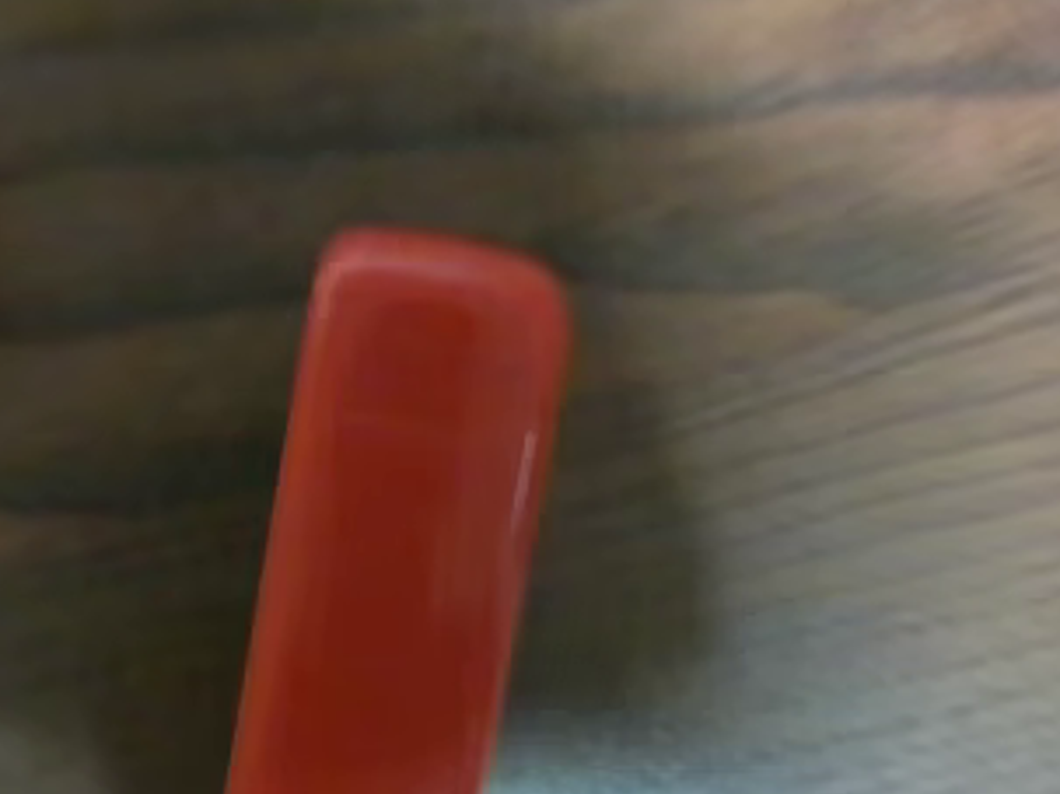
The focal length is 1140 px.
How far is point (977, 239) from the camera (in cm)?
12.7
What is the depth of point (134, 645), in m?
0.125
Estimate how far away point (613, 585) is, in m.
0.128
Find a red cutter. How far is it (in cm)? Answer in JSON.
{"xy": [435, 362], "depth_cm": 8.3}
